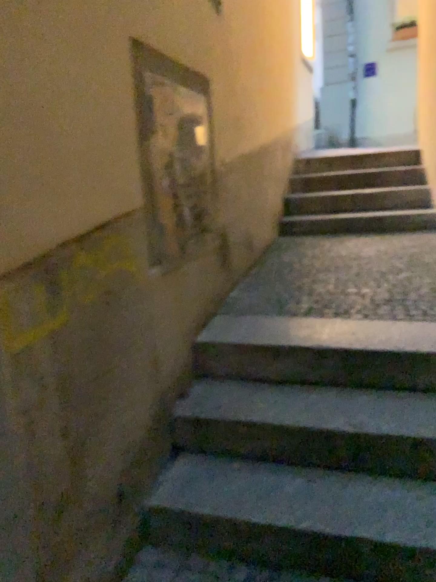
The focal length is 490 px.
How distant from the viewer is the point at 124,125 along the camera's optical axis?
1722 mm

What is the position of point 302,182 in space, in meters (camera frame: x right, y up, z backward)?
(0.86, 1.04, -4.97)

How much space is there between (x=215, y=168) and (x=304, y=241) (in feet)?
4.81

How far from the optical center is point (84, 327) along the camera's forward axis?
1.45 metres

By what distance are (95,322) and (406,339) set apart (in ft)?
4.28

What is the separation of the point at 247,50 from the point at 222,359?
270 centimetres

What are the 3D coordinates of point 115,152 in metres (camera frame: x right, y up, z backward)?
(-0.34, 0.44, -1.65)

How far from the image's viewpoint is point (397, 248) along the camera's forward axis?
3602mm

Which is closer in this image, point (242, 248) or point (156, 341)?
point (156, 341)

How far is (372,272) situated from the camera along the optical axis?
3.05 meters

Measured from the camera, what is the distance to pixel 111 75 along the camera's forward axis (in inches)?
63.4

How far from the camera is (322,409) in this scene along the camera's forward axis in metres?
1.93

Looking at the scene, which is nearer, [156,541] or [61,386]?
[61,386]

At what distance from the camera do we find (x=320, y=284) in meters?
2.93

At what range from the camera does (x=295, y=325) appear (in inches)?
91.7

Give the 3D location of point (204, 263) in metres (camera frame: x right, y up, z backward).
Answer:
(-0.07, 0.11, -2.69)

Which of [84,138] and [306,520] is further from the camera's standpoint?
[306,520]

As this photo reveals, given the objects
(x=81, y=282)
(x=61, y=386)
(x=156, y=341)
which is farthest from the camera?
(x=156, y=341)

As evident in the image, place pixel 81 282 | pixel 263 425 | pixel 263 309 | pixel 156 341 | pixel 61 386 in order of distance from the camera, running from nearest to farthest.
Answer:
pixel 61 386, pixel 81 282, pixel 263 425, pixel 156 341, pixel 263 309

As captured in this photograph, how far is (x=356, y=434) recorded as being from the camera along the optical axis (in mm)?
1762

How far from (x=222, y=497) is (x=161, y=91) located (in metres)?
1.60

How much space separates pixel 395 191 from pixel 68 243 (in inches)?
151

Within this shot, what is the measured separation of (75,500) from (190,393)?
29.9 inches
